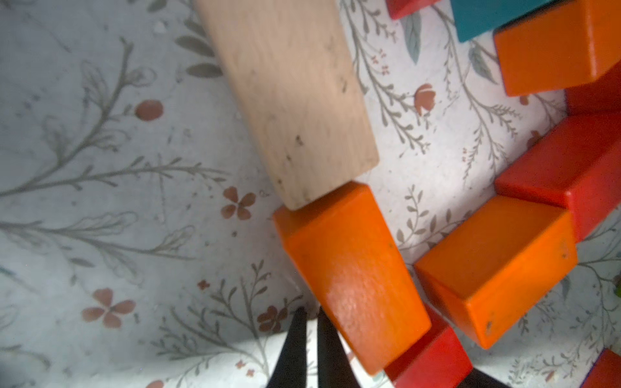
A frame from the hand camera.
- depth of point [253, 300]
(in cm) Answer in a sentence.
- Point [253, 300] sits 8.9 cm from the camera.
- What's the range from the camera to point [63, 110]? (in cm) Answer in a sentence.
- Relative to the camera, point [63, 110] sits at a depth of 6.2 cm.
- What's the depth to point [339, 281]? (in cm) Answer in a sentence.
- The distance from the camera to point [339, 281] is 6.4 cm.
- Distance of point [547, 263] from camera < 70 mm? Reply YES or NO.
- NO
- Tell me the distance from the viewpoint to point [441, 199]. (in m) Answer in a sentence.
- Point [441, 199] sits 0.107 m from the camera.
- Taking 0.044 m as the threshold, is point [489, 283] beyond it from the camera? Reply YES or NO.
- YES
